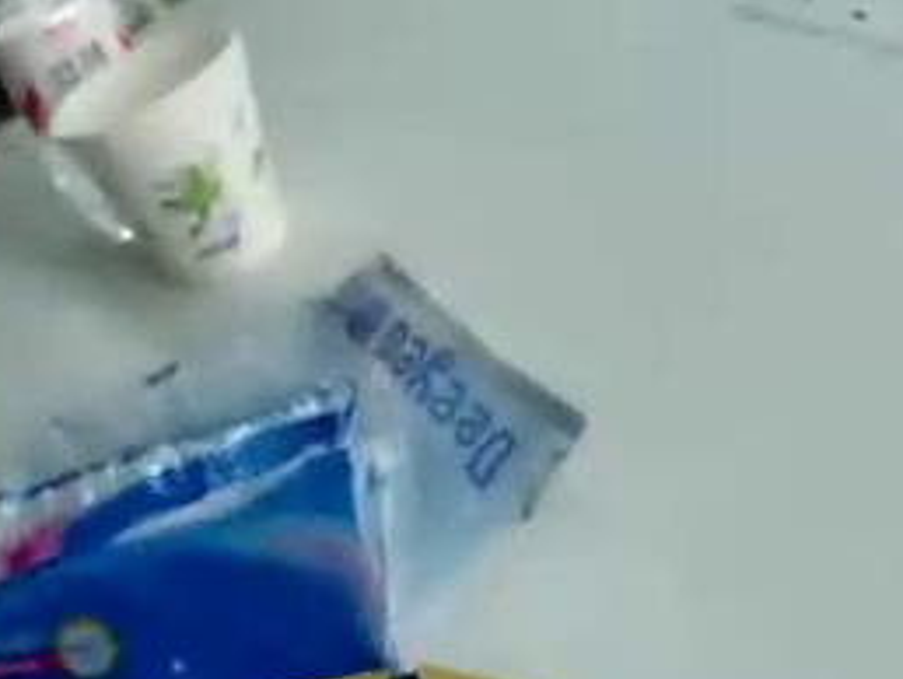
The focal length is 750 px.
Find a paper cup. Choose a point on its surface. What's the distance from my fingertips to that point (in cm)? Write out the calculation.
Where the fingertips would meet: at (438, 643), depth ≈ 12.8 cm
Paper cup: at (169, 134), depth ≈ 23.0 cm
Forward = object depth - fingertip depth = 23.0 - 12.8 = 10.2 cm
Right of the fingertips ≈ -7.9 cm
Down from the fingertips ≈ -12.2 cm
Distance = √(forward² + right² + down²) = √(10.2² + (-7.9)² + (-12.2)²) = 17.8 cm
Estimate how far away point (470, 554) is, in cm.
17.0
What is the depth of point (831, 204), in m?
0.223
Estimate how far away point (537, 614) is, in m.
0.162
